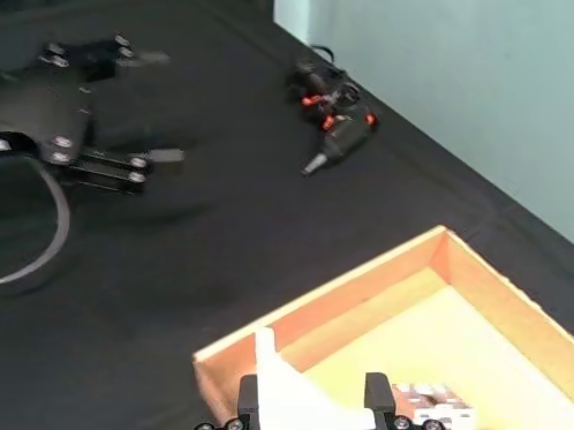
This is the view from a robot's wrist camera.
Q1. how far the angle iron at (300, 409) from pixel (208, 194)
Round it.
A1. Approximately 27 centimetres.

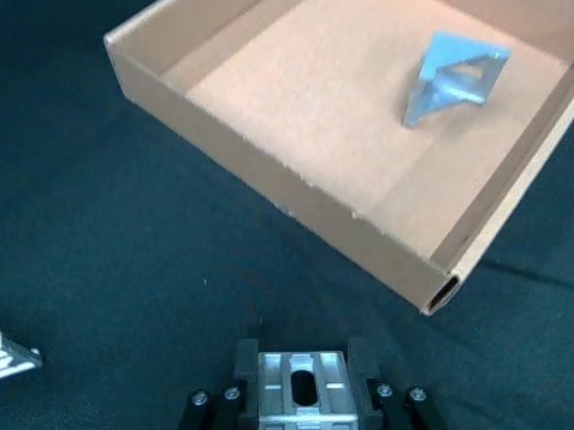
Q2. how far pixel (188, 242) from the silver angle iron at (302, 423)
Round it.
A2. Approximately 11 centimetres.

